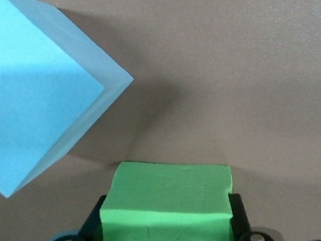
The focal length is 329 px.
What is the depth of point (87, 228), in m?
0.126
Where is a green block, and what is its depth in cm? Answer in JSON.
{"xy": [168, 225], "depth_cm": 13.2}
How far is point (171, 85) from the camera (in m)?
0.184
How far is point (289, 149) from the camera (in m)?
0.187
